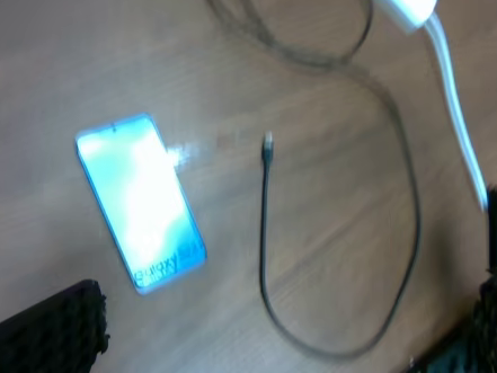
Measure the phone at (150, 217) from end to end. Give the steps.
Actual size ≈ 16.4 cm
Opposite edges: (110, 124), (176, 278)
Size in pixels = √((176 − 110)² + (278 − 124)²) = 168 px
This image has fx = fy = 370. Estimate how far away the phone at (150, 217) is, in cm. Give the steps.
Distance from the camera = focal length × actual size ÷ size in pixels = 370 × 16.4 ÷ 168 = 36.1 cm
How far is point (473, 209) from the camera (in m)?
0.546
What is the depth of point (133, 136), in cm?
36.3
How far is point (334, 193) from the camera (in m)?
0.454
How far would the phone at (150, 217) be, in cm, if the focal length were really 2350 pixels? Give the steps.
Distance from the camera = focal length × actual size ÷ size in pixels = 2350 × 16.4 ÷ 168 = 229.4 cm
